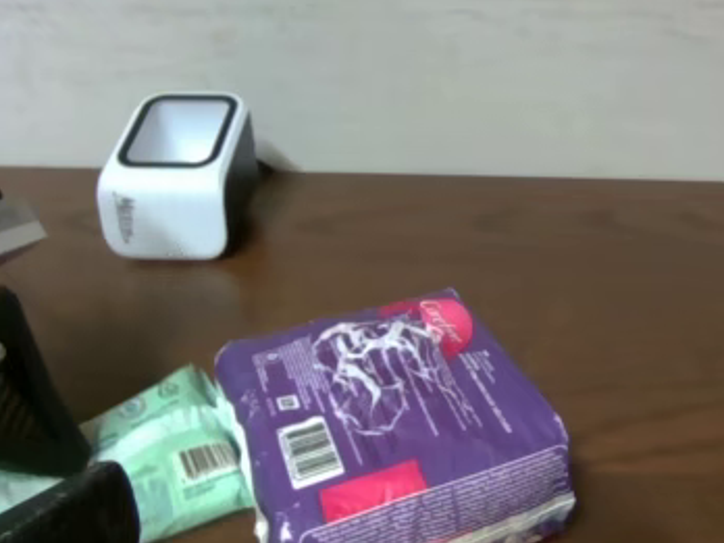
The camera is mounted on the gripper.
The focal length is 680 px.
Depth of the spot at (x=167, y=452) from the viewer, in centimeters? Maybe 29.2 cm.
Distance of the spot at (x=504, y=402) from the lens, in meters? 0.258 m, roughly.
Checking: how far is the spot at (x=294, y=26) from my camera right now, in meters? Estimated at 0.554 m.
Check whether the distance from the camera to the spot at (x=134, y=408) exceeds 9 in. Yes.
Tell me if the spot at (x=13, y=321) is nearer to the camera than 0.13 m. No.
